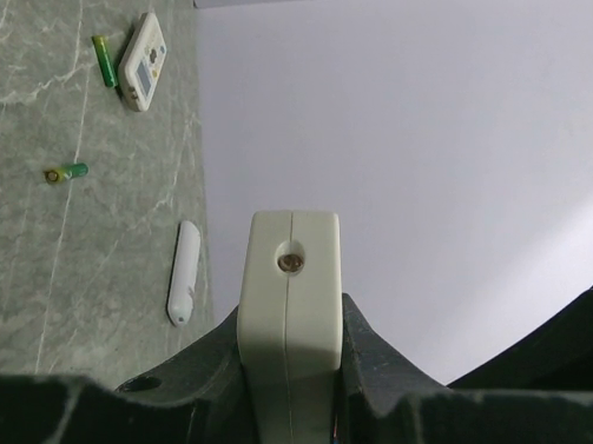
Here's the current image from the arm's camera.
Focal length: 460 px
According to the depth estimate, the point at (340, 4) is 85 cm from the camera.
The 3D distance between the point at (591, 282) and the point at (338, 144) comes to 51 cm.
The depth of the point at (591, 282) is 78 cm.
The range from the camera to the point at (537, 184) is 80 cm.
